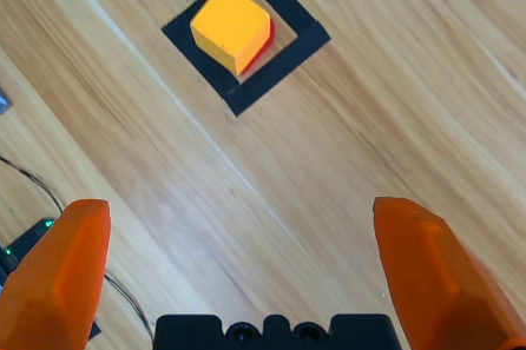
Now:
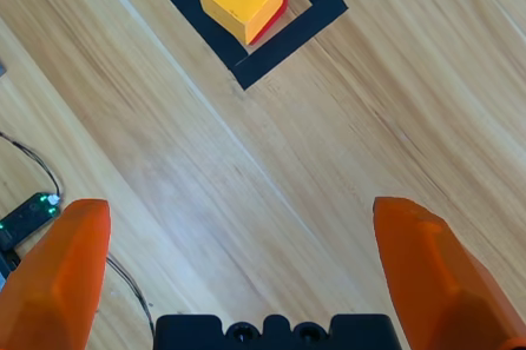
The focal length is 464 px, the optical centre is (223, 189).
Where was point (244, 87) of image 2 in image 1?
[237, 114]
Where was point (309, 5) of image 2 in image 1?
[295, 36]
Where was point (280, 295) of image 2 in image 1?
[275, 308]
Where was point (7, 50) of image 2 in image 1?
[13, 84]
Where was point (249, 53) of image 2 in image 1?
[240, 82]
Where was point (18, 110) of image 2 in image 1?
[23, 140]
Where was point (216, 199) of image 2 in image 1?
[213, 220]
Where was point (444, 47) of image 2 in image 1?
[421, 72]
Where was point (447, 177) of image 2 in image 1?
[431, 193]
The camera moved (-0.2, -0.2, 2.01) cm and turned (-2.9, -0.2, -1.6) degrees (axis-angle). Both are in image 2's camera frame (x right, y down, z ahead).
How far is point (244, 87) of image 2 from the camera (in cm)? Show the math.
Same point in image 1: (237, 114)
Lens distortion: small
Without the rotation = (237, 114) rotated by (2.9, 0.2, 1.6) degrees = (241, 90)
Parallax in x = 241 - 244 = -3 px, too small to triangulate
Depth: about 36.5 cm
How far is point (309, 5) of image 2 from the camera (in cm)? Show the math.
Same point in image 1: (295, 36)
Lens distortion: small
Without the rotation = (295, 36) rotated by (2.9, 0.2, 1.6) degrees = (303, 12)
Parallax in y = 12 - 5 = 7 px, too small to triangulate
Depth: about 35.9 cm
